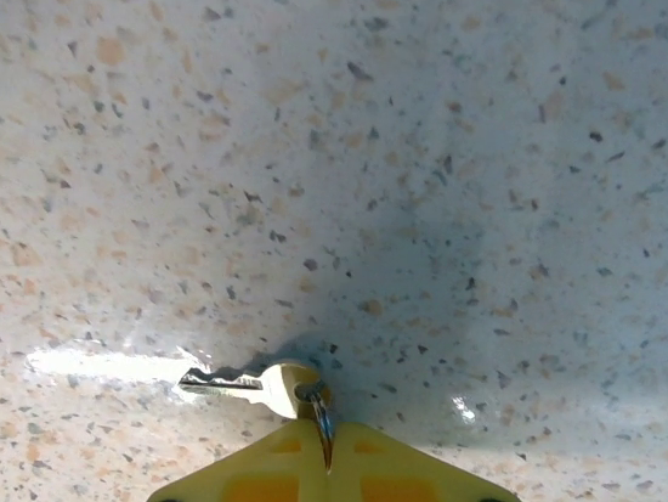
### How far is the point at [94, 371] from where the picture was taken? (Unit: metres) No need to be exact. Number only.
0.09

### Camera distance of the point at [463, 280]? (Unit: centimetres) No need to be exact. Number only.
9

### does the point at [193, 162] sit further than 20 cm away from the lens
No.

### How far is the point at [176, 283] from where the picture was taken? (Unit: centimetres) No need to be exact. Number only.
9

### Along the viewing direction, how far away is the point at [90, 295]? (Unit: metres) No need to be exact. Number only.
0.09

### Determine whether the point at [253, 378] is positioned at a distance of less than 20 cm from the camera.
Yes.

